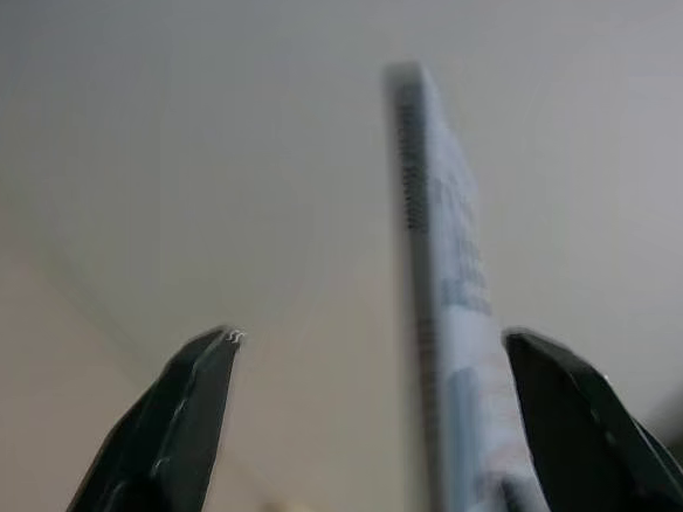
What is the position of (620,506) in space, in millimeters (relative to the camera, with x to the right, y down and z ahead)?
(39, 35, 67)

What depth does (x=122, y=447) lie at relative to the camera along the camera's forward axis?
68 millimetres

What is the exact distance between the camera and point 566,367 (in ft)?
0.282

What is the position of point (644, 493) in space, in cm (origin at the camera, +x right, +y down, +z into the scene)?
(4.0, 3.1, 6.3)

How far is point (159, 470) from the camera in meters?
0.065

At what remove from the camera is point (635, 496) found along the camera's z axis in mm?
64

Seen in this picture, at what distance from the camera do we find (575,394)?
81 mm

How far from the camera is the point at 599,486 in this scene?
0.073 meters

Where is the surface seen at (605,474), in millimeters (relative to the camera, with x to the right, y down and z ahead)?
(40, 33, 72)

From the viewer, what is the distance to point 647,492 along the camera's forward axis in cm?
6.3

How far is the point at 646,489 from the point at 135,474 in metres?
0.068

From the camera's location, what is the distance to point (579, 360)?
0.089m

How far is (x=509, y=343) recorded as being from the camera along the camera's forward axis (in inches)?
4.38
